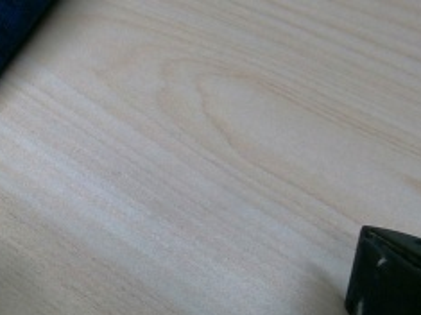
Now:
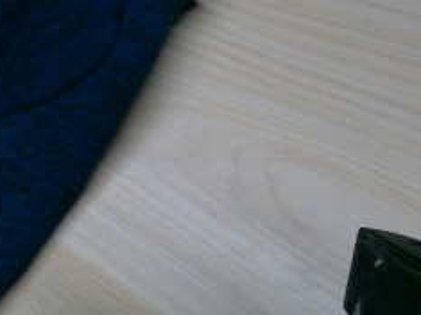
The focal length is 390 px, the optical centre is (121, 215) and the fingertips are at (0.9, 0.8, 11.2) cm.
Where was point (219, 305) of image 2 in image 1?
[139, 224]
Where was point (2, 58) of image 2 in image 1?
out of view
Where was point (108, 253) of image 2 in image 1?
[8, 166]
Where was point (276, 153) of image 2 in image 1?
[209, 67]
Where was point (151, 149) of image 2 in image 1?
[69, 60]
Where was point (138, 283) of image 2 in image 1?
[43, 200]
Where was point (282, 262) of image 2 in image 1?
[212, 178]
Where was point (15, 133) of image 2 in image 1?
out of view
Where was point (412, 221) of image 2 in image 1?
[351, 138]
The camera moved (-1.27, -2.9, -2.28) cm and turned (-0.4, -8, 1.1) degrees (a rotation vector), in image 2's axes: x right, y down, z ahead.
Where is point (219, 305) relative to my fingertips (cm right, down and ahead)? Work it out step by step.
Same point in image 1: (139, 224)
Lens distortion: small
Corrected for the turn = (139, 224) rotated by (0.4, 8, -1.1) degrees = (194, 221)
Disparity in y = 221 - 305 = -84 px
Pixels from centre = 221 - 215 = 6 px
Depth = (focal length · move down - pixels from centre · move ahead) / disparity = (390 · (-2.9) - 6 · (-2.28)) / (-84) = (-1131 - (-13.68)) / (-84) = -1117.32 / (-84) = 13.3 cm
Right of the camera = (x - centre x) · depth / focal length = (219 - 121) · 13.3 / 390 = 3.3 cm
Down from the camera = (y - centre y) · depth / focal length = (305 - 215) · 13.3 / 390 = 3.1 cm
Offset = (right, down, depth) - fingertips = (3.3, 3.1, 13.3) - (0.9, 0.8, 11.2) = (2.4, 2.3, 2.1) cm
If I closed now, would that point be between the fingertips? no
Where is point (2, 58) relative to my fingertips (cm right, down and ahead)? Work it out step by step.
Same point in image 1: out of view, so can't triangulate
Depth by eye ≈ 18.6 cm
Right of the camera = (x - centre x) · depth / focal length = (2 - 121) · 18.6 / 390 = -5.7 cm
Down from the camera = (y - centre y) · depth / focal length = (58 - 215) · 18.6 / 390 = -7.5 cm
Offset = (right, down, depth) - fingertips = (-5.7, -7.5, 18.6) - (0.9, 0.8, 11.2) = (-6.6, -8.3, 7.4) cm
If I closed now, would that point be between the fingertips? no
